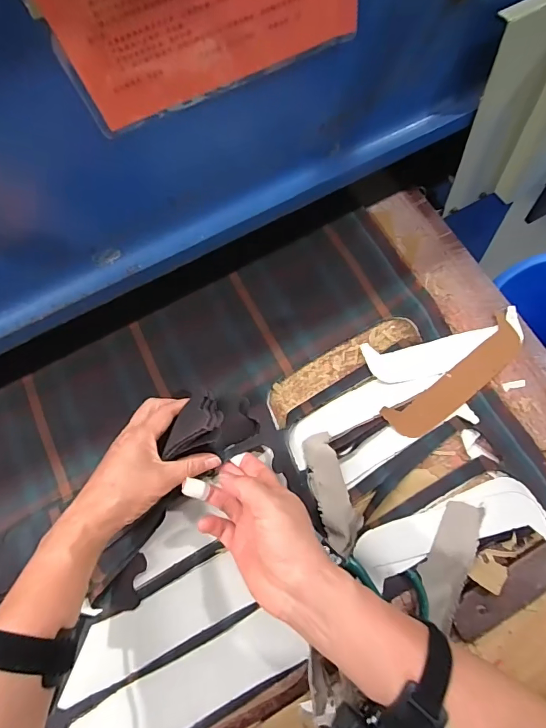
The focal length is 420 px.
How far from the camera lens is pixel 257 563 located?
0.347 m

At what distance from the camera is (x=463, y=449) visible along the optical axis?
438 millimetres

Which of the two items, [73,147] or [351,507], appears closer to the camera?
[73,147]

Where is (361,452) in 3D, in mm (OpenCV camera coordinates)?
(98, 97, 446)

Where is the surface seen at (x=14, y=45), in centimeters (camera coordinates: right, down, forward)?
(-15.2, -19.0, 26.7)

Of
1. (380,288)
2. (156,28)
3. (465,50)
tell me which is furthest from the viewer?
(380,288)

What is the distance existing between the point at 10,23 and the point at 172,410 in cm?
31.0

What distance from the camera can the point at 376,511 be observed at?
1.387ft

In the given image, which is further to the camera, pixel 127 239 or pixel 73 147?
pixel 127 239

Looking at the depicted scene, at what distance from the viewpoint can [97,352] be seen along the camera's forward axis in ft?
1.723

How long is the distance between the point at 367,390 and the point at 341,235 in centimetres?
20.5

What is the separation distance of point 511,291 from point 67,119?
51.28 inches

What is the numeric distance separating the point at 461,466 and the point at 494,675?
185mm

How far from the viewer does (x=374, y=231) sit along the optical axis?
0.525 metres

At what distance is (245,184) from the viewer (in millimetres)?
411

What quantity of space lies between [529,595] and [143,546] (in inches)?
15.88

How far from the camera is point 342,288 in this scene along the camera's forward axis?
50.6 centimetres

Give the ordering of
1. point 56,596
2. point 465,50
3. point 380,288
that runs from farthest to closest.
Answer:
point 380,288 > point 465,50 > point 56,596

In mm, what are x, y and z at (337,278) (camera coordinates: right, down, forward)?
(82, -106, 511)

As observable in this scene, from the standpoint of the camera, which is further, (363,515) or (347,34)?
(363,515)

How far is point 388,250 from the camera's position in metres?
0.512

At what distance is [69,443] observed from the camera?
0.491m

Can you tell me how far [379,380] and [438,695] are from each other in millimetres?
283
